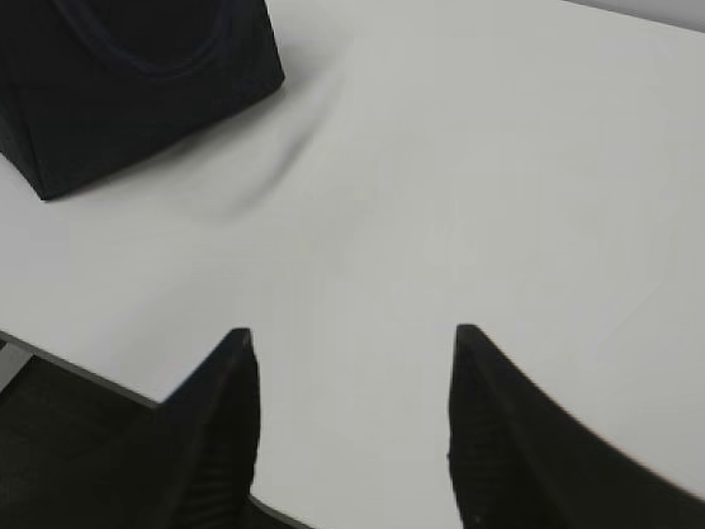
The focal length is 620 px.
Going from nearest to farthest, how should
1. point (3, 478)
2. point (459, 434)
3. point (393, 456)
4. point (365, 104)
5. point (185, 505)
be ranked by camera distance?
point (185, 505) < point (459, 434) < point (393, 456) < point (365, 104) < point (3, 478)

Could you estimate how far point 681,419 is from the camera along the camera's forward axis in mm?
383

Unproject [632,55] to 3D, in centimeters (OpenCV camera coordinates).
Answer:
(27.6, -20.7, 61.0)

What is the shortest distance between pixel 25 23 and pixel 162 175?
0.496ft

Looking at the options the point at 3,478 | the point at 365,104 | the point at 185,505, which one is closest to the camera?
the point at 185,505

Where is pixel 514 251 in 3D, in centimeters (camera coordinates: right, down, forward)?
(11.9, -0.9, 45.9)

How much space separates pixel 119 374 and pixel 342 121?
282mm

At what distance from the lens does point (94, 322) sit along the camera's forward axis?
42.0cm

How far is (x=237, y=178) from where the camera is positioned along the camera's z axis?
1.649 ft

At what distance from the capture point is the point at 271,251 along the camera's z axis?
457mm

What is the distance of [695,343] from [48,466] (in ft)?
3.267

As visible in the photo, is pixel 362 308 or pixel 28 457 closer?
pixel 362 308

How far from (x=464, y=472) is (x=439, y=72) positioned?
53.4cm

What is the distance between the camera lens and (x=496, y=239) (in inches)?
18.36

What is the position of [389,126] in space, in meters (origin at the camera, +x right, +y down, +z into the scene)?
(0.033, -0.122, 0.542)

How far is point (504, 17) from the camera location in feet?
2.131

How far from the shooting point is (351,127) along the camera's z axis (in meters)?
0.541

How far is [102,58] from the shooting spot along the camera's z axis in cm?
42.2

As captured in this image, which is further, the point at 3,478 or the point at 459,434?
the point at 3,478

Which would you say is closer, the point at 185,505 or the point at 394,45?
the point at 185,505

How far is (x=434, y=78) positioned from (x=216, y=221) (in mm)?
256

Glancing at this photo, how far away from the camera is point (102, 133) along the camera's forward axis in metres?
0.464

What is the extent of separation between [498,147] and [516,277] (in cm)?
13.6
